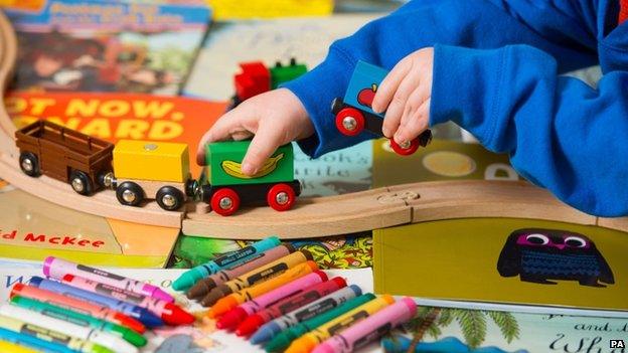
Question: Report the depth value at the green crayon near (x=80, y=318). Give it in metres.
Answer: 0.861m.

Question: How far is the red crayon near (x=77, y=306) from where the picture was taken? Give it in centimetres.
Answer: 87.2cm.

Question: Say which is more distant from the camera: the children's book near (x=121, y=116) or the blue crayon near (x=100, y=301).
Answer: The children's book.

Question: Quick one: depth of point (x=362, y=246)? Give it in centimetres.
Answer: 99.3cm.

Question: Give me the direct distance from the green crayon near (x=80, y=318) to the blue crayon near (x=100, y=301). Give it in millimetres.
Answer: 23mm.

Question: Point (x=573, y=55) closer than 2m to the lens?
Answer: Yep.

